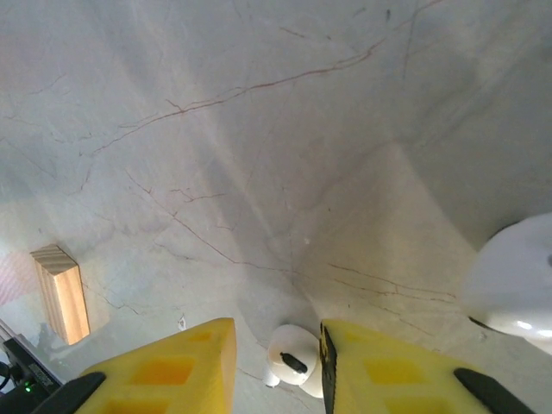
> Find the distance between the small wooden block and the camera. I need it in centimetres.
19.1 centimeters
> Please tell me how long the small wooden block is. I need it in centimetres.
6.5 centimeters
